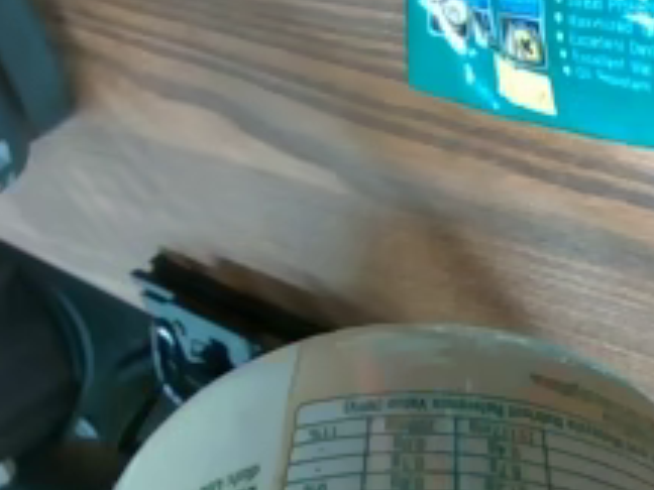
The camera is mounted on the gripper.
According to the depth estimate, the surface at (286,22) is 35.4 centimeters from the camera.
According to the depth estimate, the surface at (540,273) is 32.3 centimeters from the camera.
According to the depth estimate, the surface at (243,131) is 41.9 centimeters from the camera.
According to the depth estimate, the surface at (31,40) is 50.3 centimeters from the camera.
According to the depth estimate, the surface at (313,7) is 33.8 centimeters from the camera.
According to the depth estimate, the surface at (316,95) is 36.4 centimeters from the camera.
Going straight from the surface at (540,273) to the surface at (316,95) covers 10.6 centimeters.
